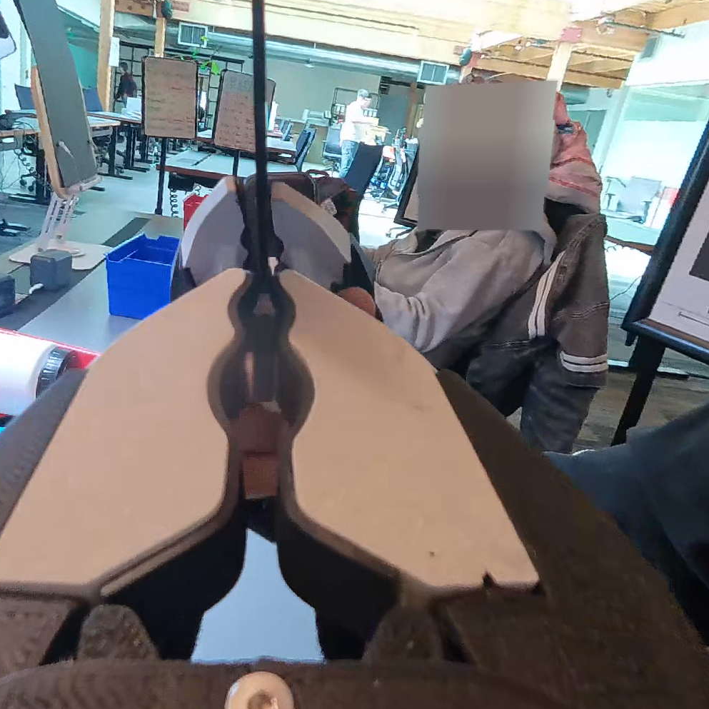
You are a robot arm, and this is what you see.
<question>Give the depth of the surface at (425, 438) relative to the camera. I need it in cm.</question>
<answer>I'd say 8.6 centimetres.</answer>
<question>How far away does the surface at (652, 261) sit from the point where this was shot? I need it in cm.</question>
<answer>About 79.5 centimetres.</answer>
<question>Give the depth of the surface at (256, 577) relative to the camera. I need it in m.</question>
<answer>Somewhere near 0.463 metres.</answer>
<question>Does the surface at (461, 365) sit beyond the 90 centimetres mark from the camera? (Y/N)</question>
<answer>Y</answer>
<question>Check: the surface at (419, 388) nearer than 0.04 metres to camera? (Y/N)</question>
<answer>N</answer>
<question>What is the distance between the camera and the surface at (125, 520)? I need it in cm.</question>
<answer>Somewhere near 6.8 centimetres.</answer>
